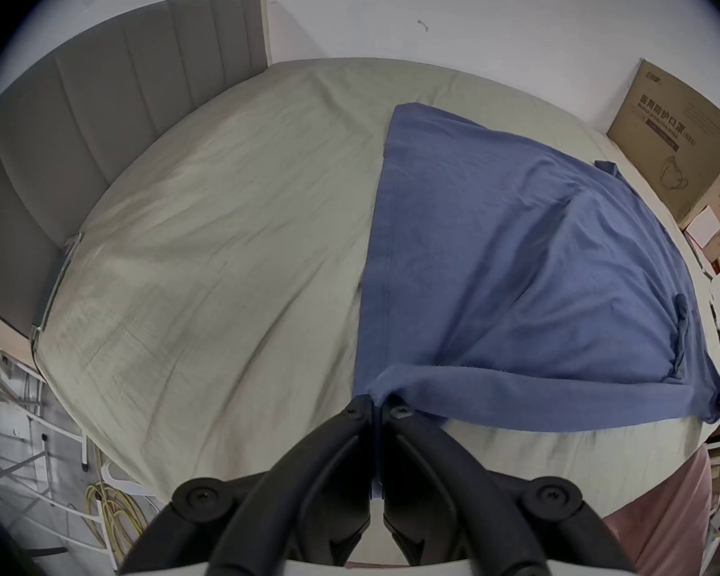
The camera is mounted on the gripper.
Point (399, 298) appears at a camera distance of 174mm.
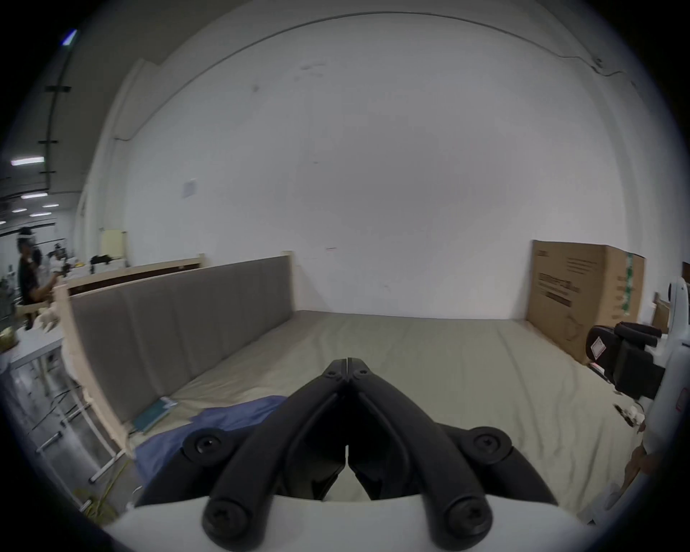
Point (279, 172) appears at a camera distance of 1191mm.
